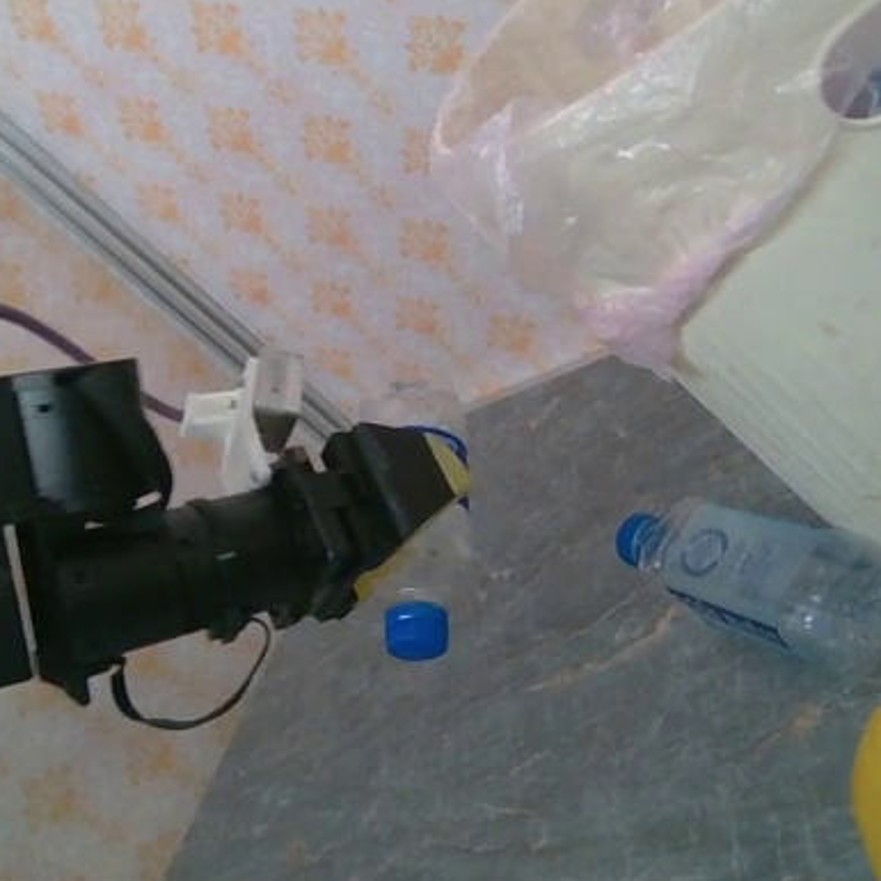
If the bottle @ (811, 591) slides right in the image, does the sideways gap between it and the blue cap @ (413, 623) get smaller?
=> No
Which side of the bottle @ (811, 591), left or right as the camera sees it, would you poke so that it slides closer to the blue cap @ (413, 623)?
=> Right
